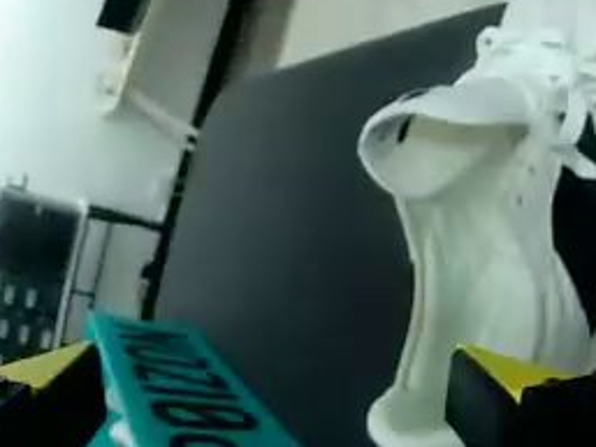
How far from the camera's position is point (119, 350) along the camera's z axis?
513 millimetres

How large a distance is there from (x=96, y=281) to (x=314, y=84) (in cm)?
276.4

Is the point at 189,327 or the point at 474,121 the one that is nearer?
the point at 474,121

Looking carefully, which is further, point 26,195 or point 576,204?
point 26,195

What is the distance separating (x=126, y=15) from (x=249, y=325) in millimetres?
2576

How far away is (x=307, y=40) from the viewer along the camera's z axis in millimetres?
2402

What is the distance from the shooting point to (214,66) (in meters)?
3.237

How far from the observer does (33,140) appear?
2.648 m

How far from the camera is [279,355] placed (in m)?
0.490

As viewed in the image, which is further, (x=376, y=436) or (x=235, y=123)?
(x=235, y=123)

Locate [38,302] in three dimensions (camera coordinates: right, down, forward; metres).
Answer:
(-1.471, 0.487, 2.506)

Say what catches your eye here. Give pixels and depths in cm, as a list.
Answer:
- sneaker (525, 225): 18.5 cm

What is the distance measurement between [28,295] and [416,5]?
8.131 ft

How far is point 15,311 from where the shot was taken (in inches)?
96.59

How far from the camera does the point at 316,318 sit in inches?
17.88

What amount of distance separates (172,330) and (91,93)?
258.0 centimetres

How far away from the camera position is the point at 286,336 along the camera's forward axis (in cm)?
48.9

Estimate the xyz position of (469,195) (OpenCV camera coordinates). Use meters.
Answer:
(0.078, -0.011, 0.213)
